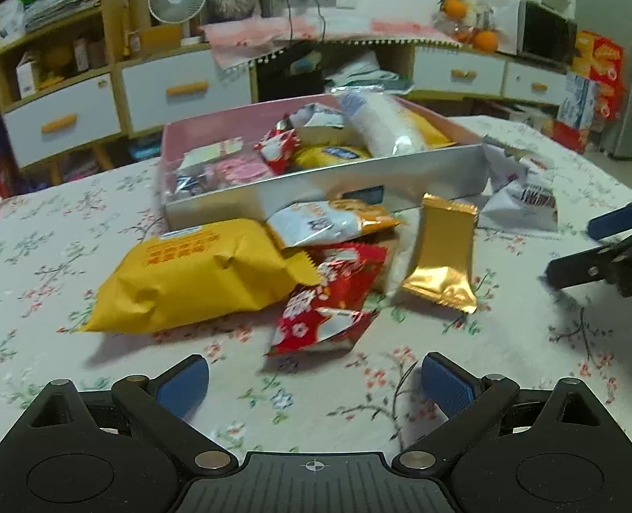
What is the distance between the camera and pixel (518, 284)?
18.9 centimetres.
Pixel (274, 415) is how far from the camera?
13.6 centimetres.
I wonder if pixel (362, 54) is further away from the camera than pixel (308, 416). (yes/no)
Yes.
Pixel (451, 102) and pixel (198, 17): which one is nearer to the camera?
Pixel (198, 17).
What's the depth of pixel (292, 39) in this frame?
87.1 centimetres.
